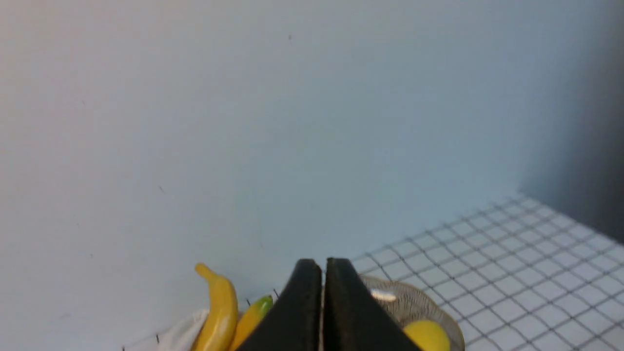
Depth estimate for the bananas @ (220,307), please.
Around 526 millimetres.
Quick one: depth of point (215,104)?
543 millimetres.
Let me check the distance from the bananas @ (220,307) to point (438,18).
About 502 millimetres.
